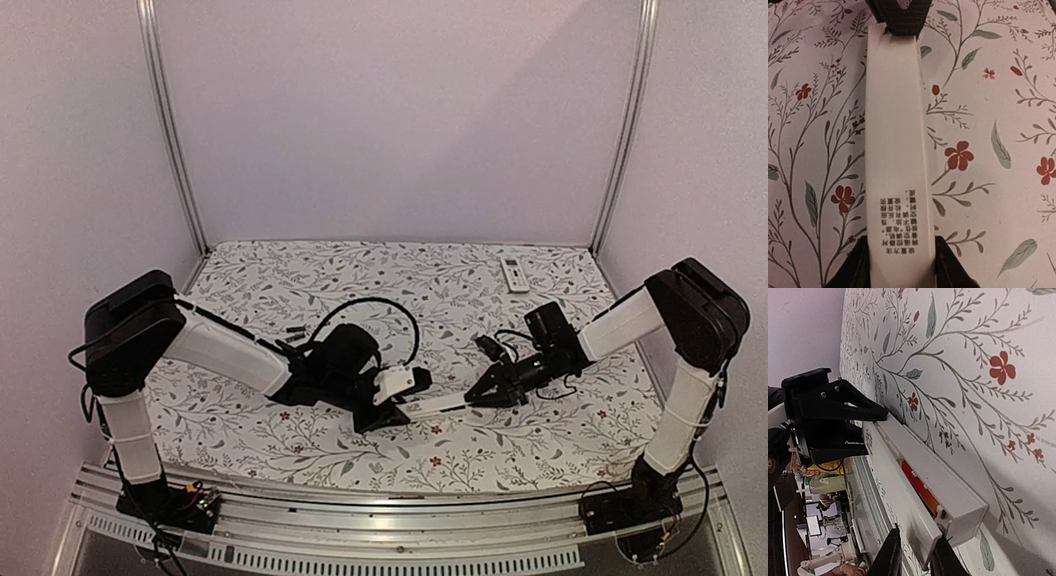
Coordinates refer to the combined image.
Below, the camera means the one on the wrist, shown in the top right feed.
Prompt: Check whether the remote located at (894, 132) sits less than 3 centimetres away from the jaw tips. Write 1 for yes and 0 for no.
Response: 0

